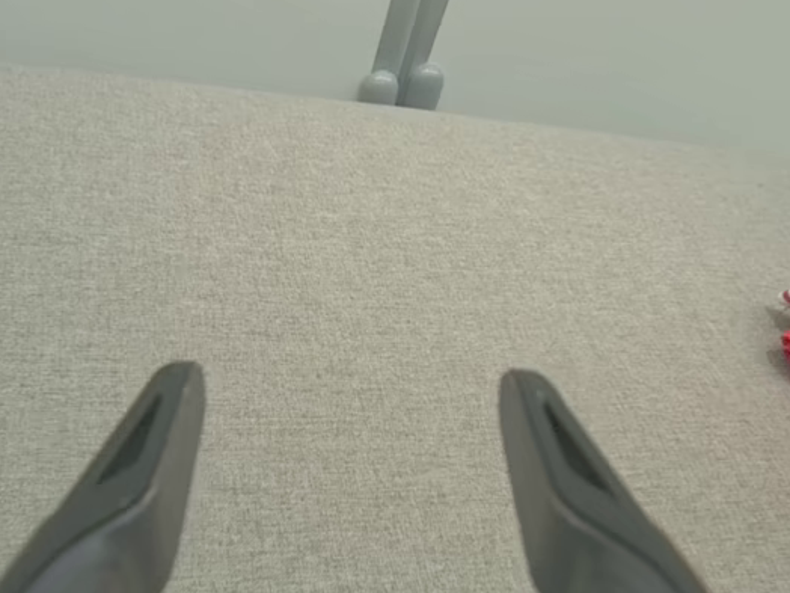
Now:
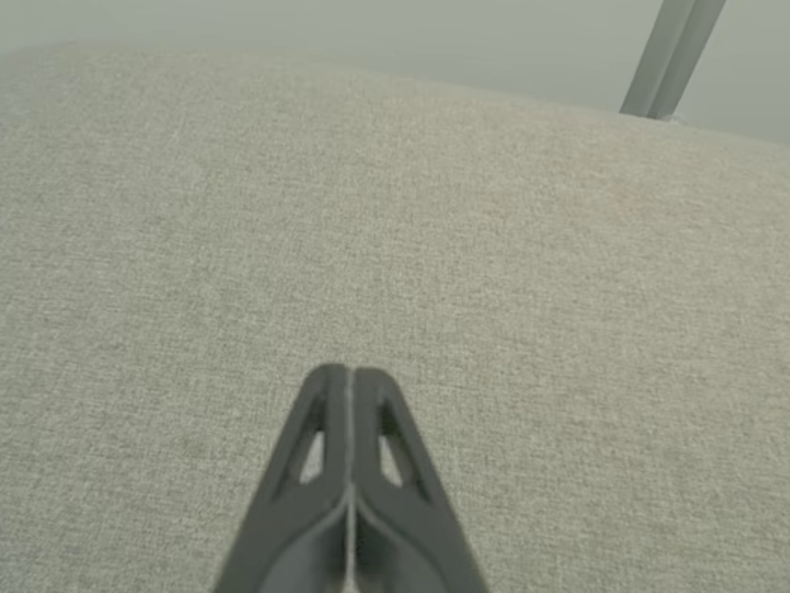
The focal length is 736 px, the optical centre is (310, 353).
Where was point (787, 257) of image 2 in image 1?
[525, 302]
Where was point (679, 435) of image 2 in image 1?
[418, 582]
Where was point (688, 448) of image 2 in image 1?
out of view
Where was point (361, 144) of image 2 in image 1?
[44, 207]
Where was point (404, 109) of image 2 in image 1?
[103, 141]
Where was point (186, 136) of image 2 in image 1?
out of view
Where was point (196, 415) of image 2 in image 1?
out of view
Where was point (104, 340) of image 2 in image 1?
out of view
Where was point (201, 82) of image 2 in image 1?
out of view
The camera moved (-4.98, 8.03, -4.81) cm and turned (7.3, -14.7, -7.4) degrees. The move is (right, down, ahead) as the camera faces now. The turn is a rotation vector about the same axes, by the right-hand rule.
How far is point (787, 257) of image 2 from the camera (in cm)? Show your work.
Same point in image 1: (525, 302)
Lens distortion: too large to triangulate
Depth by eye ≈ 34.1 cm
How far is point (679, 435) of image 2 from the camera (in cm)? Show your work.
Same point in image 1: (418, 582)
Lens distortion: small
Without the rotation = (418, 582) rotated by (-7.3, 14.7, 7.4) degrees = (592, 738)
Disparity in y = 738 - 435 = 303 px
Pixels from centre = 738 - 353 = 385 px
Depth = (focal length · move down - pixels from centre · move ahead) / disparity = (736 · 8.03 - 385 · (-4.81)) / 303 = (5910.08 - (-1851.85)) / 303 = 7761.93 / 303 = 25.6 cm
